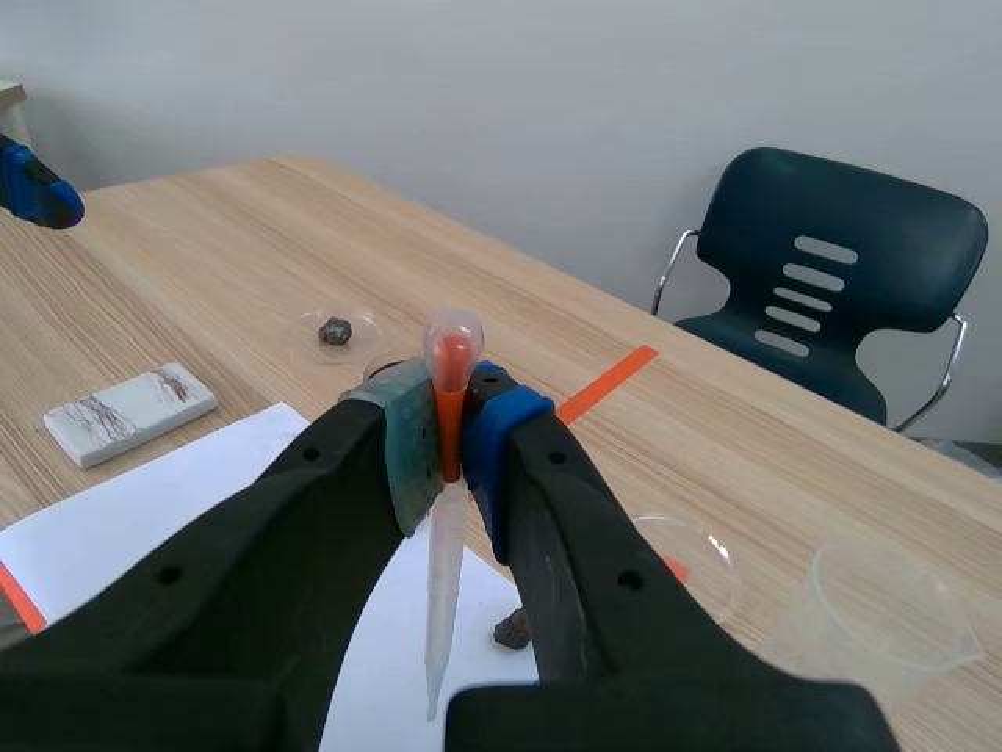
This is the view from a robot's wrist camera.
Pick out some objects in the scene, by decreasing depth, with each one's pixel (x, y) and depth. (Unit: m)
dark blue chair: [818, 256], 1.076 m
clear petri dish: [304, 345], 0.568 m
dark rock: [335, 331], 0.566 m
clear petri dish: [382, 361], 0.566 m
clear petri dish: [691, 552], 0.428 m
white paper sheet: [68, 552], 0.368 m
dark rock: [514, 633], 0.349 m
clear plastic beaker: [869, 616], 0.329 m

